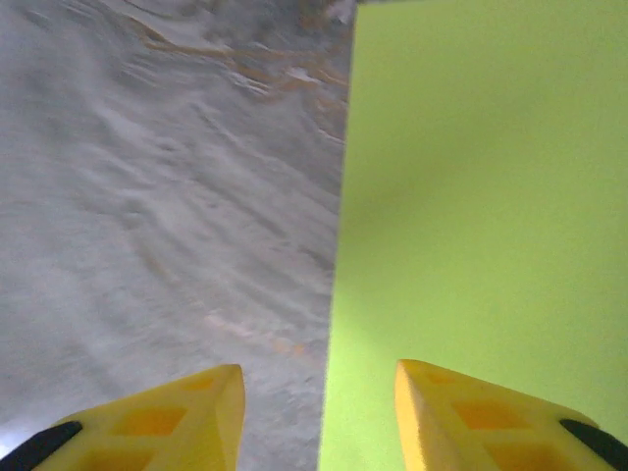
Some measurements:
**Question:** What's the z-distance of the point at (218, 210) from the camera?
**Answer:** ~13.5 cm

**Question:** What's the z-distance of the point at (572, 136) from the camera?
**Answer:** ~10.4 cm

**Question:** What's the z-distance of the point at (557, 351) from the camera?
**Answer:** ~11.1 cm

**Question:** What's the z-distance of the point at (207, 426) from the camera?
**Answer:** ~6.7 cm

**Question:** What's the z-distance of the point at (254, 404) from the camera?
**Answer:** ~14.0 cm

